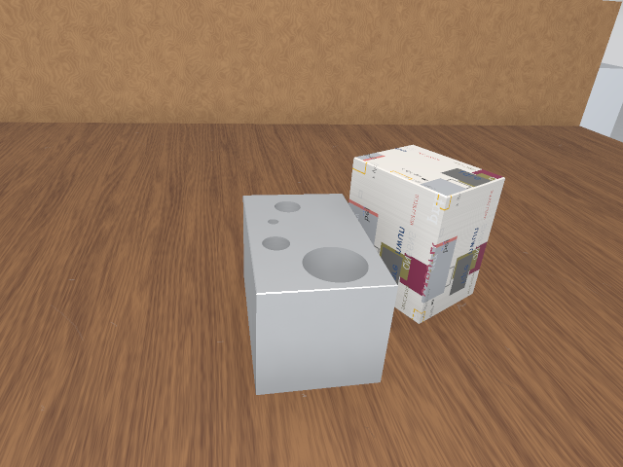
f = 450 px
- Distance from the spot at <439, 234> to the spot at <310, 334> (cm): 10 centimetres
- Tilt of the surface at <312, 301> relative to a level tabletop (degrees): 90°
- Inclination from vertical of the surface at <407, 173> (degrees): 89°
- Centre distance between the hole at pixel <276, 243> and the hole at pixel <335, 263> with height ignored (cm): 4 centimetres
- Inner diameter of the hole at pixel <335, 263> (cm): 4 centimetres
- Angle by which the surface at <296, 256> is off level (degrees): 0°
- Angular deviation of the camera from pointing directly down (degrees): 62°
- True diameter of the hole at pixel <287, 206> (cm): 2 centimetres
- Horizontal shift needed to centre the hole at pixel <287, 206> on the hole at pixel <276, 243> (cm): 5 centimetres
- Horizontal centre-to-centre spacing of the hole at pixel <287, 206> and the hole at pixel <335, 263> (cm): 7 centimetres
